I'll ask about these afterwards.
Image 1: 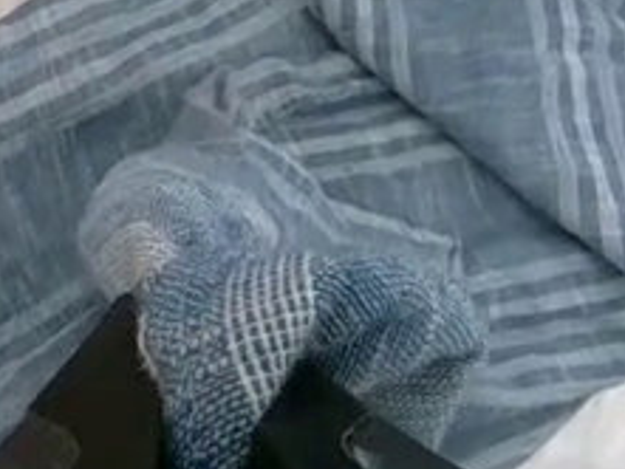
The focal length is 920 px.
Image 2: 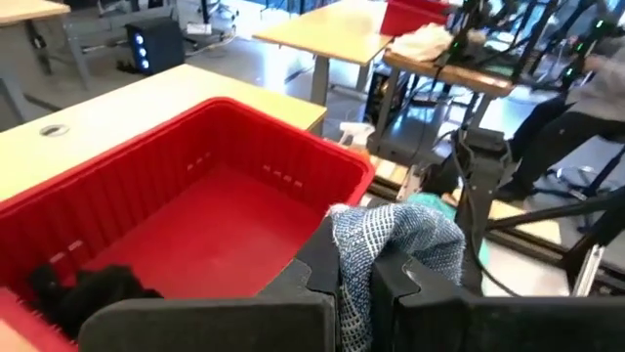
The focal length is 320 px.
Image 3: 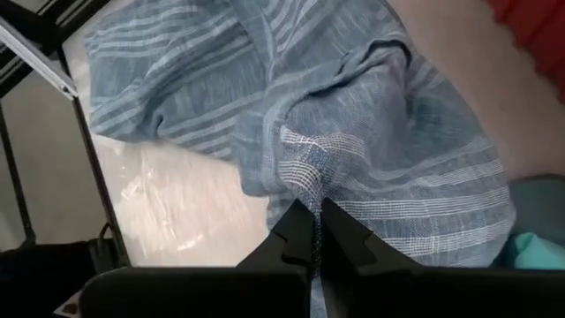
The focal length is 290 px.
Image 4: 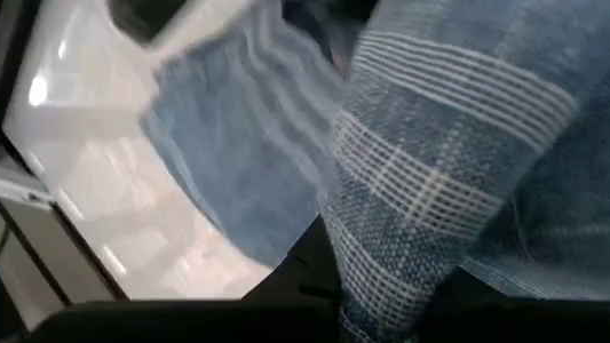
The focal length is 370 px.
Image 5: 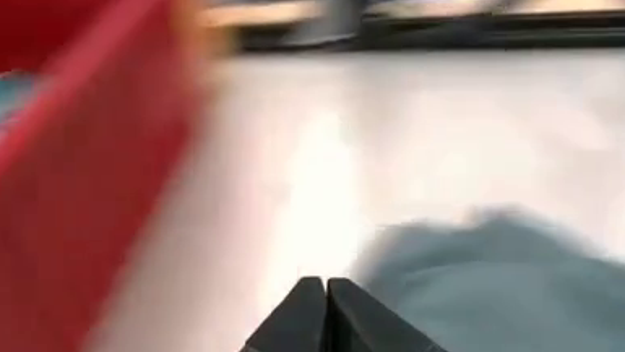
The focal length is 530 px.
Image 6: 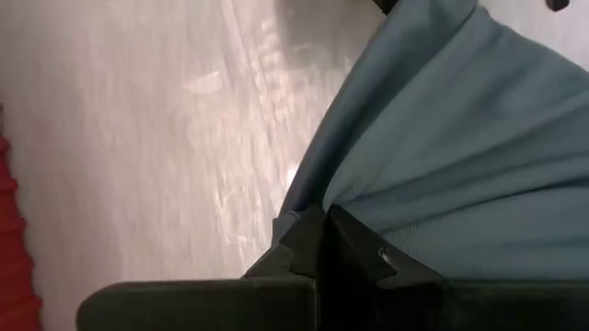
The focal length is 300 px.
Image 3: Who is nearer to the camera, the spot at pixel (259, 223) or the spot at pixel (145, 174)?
The spot at pixel (259, 223).
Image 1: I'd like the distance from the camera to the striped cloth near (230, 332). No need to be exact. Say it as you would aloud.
Eighty-eight millimetres.
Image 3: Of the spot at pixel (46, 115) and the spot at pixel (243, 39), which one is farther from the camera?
The spot at pixel (46, 115).
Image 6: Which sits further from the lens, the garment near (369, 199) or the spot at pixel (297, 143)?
The spot at pixel (297, 143).
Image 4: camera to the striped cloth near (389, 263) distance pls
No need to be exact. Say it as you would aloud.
Sixty-seven millimetres.
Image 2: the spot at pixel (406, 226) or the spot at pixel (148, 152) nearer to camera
The spot at pixel (406, 226).
